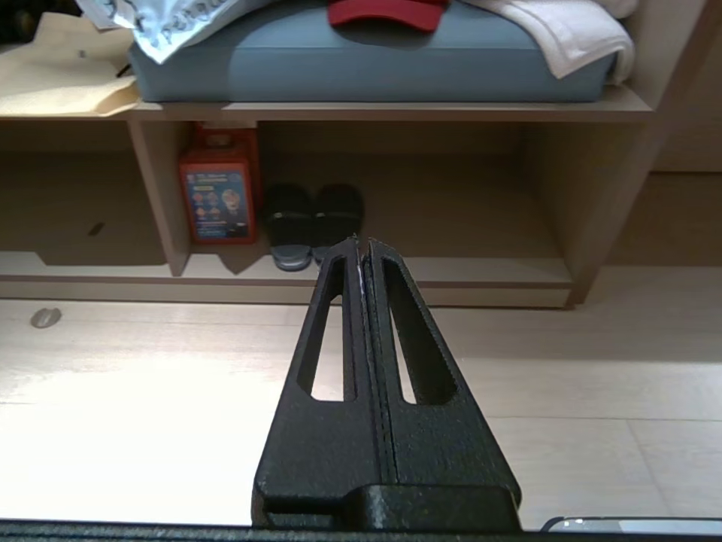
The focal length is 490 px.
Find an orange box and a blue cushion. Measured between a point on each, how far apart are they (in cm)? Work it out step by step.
Orange box: at (215, 168), depth ≈ 94.1 cm
Blue cushion: at (278, 59), depth ≈ 71.6 cm
Gap in the image plane ≈ 17.8 cm
Depth gap = 94.1 - 71.6 = 22.5 cm
Total distance = sqrt(gap in the image plane^2 + depth gap^2) = sqrt(17.8^2 + 22.5^2) = 28.7 cm
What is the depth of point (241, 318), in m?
1.006
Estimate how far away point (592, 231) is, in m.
0.893
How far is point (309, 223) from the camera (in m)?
1.054
